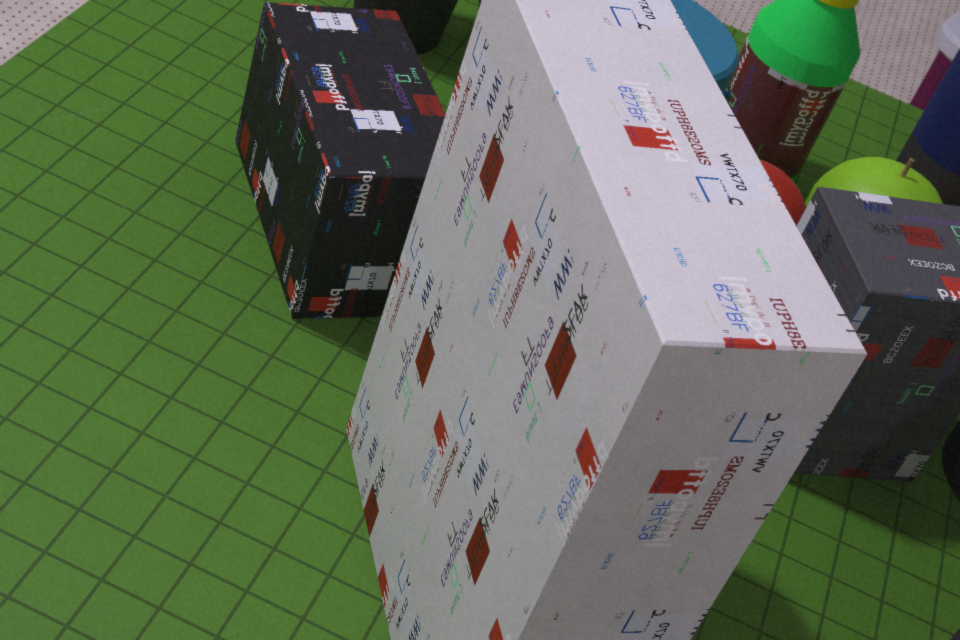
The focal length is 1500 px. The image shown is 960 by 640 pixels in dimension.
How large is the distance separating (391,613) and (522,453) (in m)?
0.136

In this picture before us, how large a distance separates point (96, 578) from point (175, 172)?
0.768 feet

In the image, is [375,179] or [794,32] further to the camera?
[794,32]

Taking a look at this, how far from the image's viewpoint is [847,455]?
653mm

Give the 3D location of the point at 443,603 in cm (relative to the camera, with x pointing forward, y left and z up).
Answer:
(48.1, 1.2, -9.1)

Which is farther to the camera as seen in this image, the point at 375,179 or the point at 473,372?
the point at 375,179

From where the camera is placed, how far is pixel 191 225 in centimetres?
66.7

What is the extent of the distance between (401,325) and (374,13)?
20.8 centimetres

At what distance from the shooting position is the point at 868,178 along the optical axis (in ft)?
2.406

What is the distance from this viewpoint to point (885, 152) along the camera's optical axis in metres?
0.886

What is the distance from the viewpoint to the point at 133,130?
2.315 feet

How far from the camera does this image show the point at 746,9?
109.48 inches

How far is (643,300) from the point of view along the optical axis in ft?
1.169

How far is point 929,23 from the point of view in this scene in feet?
9.696

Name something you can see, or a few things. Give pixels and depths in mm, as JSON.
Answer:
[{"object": "box", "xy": [336, 151], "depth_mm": 602}]

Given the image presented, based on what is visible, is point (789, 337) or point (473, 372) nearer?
point (789, 337)

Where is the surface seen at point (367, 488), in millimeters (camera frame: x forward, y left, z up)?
(569, 43, -64)

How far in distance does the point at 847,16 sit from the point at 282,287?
0.320 metres
